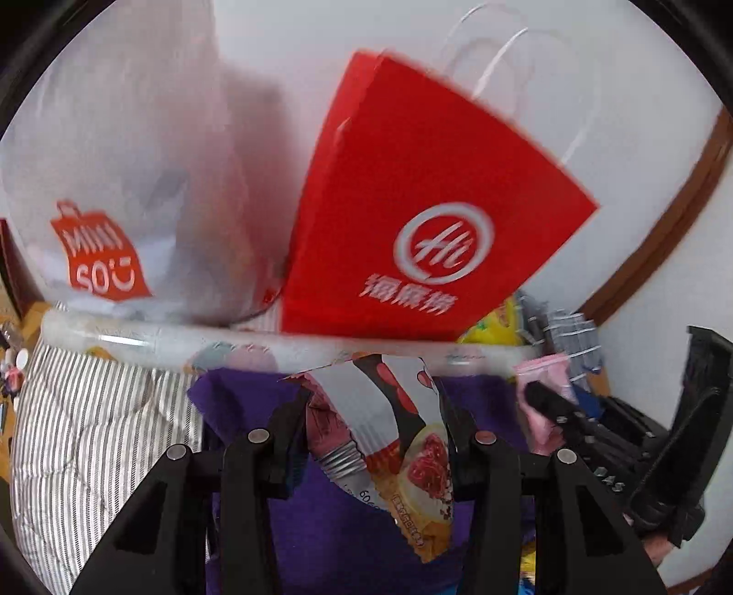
Compare the pink packet located at (541, 371) with point (305, 108): which one is closer to the camera? Answer in JSON. Answer: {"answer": "pink packet located at (541, 371)"}
At what distance from the camera does the white snack packet located at (399, 449) appear, in millimeters? A rough figure will do. Answer in JSON. Answer: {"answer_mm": 73}
Along the viewing direction, how far away is point (464, 127), in millimeters? A rough figure will do. Answer in JSON. Answer: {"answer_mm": 146}
Let me know the depth of point (398, 540). Give it in millimeters. A rough figure will do. Answer in JSON. Answer: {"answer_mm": 188}
Would you say point (151, 432) is behind point (521, 358), depth-wise, from the camera's view? Answer in JSON. Answer: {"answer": false}
